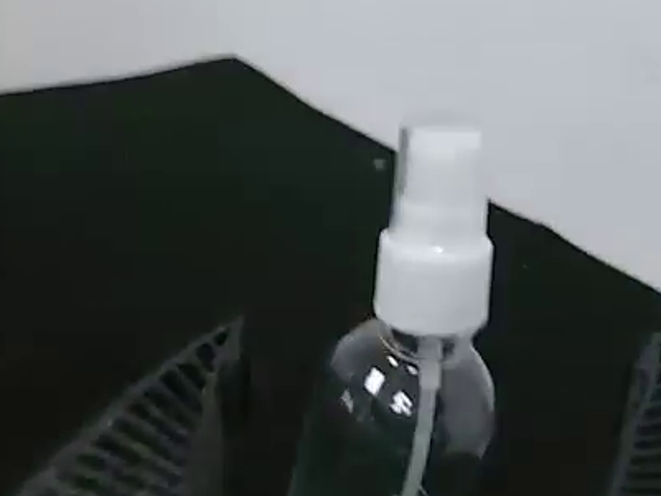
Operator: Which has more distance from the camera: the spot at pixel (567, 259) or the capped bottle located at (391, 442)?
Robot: The spot at pixel (567, 259).
